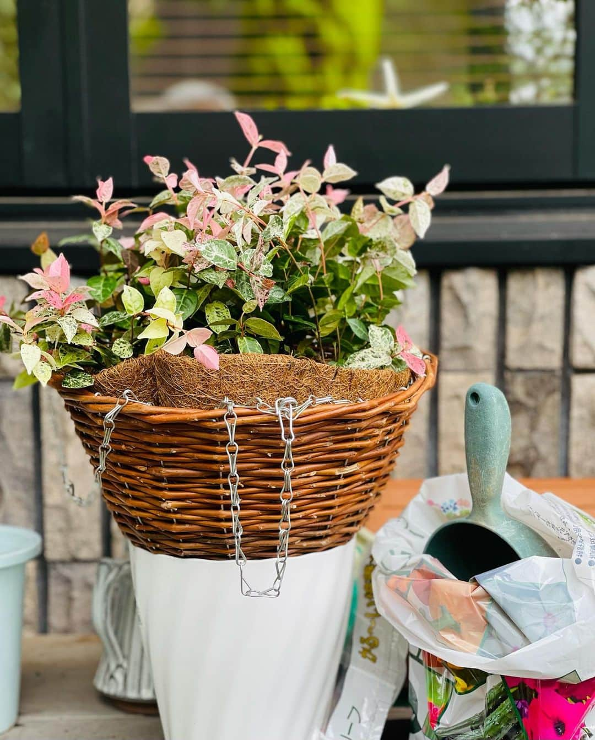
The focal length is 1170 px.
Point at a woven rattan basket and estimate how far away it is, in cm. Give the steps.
Position in the image: (195, 469)
Endpoints: (103, 478), (394, 463)
Span in the image = √((394 − 103)² + (478 − 463)²) = 291 px
True span ≈ 23.1 cm
Depth = focal length × true span / span in the image = 1170 × 23.1 / 291 = 92.9 cm
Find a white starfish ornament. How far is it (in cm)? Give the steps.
Position in the image: (394, 92)
Endpoints: (336, 93), (448, 87)
Span in the image = √((448 − 336)² + (93 − 87)²) = 112 px
True span ≈ 14.3 cm
Depth = focal length × true span / span in the image = 1170 × 14.3 / 112 = 149.4 cm
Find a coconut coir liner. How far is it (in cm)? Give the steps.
Position in the image: (241, 380)
Endpoints: (94, 380), (407, 380)
Span in the image = 407 − 94 = 313 px
True span ≈ 24.1 cm
Depth = focal length × true span / span in the image = 1170 × 24.1 / 313 = 90.1 cm
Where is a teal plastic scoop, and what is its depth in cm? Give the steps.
Position in the image: (485, 489)
Endpoints: (482, 572), (487, 384)
Span in the image = √((487 − 482)² + (572 − 384)²) = 188 px
True span ≈ 15.7 cm
Depth = focal length × true span / span in the image = 1170 × 15.7 / 188 = 97.7 cm
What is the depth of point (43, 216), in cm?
141.2
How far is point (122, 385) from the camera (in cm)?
92.0
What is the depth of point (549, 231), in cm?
138.0
